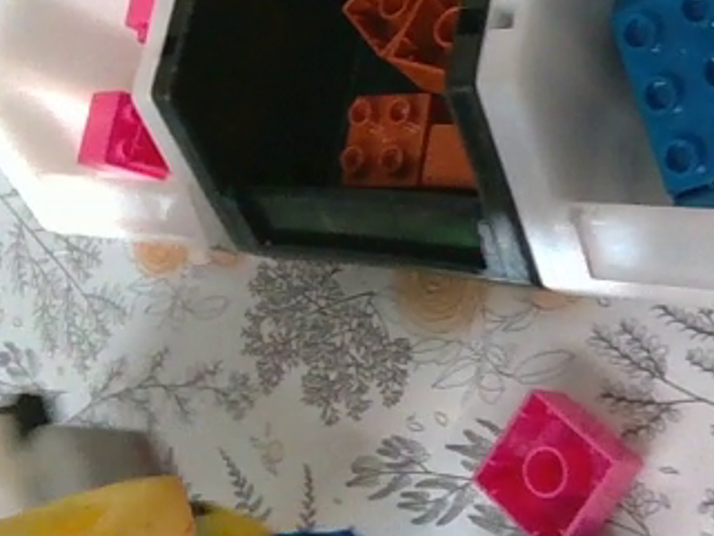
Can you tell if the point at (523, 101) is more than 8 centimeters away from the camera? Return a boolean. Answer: true
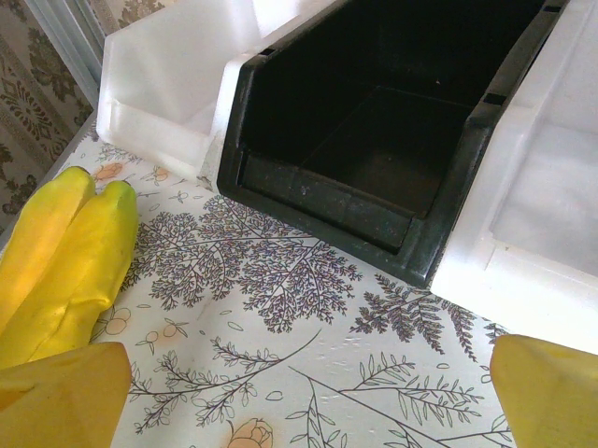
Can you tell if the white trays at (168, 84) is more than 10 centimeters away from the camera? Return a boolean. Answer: true
